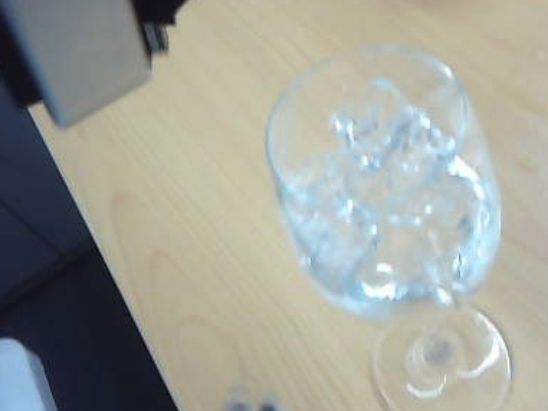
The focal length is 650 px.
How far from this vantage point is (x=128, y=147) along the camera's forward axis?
525 mm

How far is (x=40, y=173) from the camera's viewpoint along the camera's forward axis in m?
1.265

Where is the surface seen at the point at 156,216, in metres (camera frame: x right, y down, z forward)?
(-0.084, 0.007, 0.476)

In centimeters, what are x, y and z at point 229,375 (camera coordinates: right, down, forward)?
(-2.5, 9.8, 38.8)

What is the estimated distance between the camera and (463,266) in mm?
229

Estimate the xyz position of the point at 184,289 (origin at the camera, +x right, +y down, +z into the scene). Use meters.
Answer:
(-0.057, 0.054, 0.432)

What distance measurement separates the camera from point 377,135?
0.224 metres

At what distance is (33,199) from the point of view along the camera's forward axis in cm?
129.9

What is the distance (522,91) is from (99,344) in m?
1.123

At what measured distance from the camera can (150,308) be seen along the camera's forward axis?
0.433 meters

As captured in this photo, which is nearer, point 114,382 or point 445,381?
point 445,381

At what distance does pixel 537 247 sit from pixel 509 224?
0.021 m

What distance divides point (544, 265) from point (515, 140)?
3.59 inches

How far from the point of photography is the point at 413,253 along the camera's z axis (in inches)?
8.80

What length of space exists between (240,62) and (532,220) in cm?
27.4

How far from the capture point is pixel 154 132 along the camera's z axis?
525 mm

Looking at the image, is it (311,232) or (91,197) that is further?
(91,197)

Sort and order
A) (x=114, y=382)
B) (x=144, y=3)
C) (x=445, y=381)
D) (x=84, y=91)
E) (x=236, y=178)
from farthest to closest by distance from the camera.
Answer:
1. (x=114, y=382)
2. (x=236, y=178)
3. (x=445, y=381)
4. (x=144, y=3)
5. (x=84, y=91)

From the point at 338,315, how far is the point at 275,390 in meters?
0.055

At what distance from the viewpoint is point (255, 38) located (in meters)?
0.553

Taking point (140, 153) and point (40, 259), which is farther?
point (40, 259)

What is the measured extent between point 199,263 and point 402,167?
242mm

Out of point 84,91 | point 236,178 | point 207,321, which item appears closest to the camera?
point 84,91
